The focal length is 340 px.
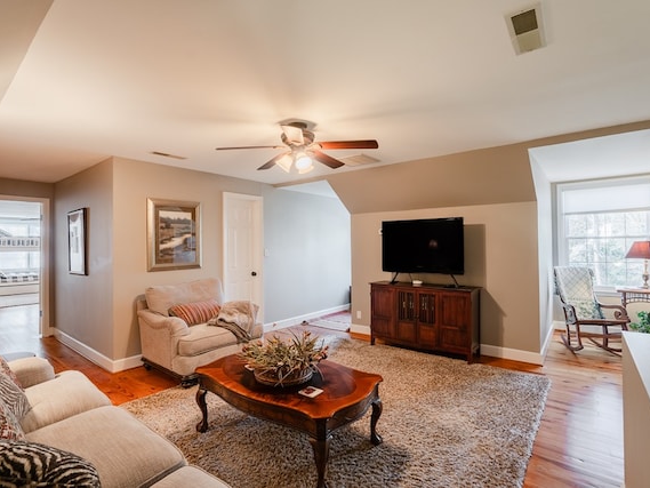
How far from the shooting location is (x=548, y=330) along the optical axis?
4.94 metres

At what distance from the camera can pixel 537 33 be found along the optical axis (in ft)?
5.64

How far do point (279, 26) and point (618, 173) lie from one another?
5.51 metres

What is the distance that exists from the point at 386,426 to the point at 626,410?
1434 mm

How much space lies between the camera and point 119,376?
3.63 meters

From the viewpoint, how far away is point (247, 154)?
383 cm

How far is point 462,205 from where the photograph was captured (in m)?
4.56

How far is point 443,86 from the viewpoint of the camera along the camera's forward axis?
226 cm

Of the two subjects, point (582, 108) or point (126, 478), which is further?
point (582, 108)

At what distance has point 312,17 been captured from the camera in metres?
1.55

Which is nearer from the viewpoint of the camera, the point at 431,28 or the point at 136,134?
the point at 431,28

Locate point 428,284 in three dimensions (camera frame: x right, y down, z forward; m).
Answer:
(1.42, 0.55, 4.75)

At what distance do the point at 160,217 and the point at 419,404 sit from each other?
3.51 metres

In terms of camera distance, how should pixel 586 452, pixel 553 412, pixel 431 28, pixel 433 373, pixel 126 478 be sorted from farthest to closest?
pixel 433 373
pixel 553 412
pixel 586 452
pixel 431 28
pixel 126 478

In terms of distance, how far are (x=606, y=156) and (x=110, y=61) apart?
4.84 meters

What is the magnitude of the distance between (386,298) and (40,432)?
12.5 feet

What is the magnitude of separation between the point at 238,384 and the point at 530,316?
138 inches

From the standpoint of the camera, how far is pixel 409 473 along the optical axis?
2083 mm

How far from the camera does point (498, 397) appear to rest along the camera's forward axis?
3.14m

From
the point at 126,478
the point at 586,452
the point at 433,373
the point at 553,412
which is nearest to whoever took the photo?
the point at 126,478

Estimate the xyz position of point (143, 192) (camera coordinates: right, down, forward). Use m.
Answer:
(-2.18, -0.62, 3.98)

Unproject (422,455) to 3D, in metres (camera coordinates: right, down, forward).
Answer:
(0.63, 1.39, 2.27)

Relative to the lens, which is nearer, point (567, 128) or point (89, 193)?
point (567, 128)
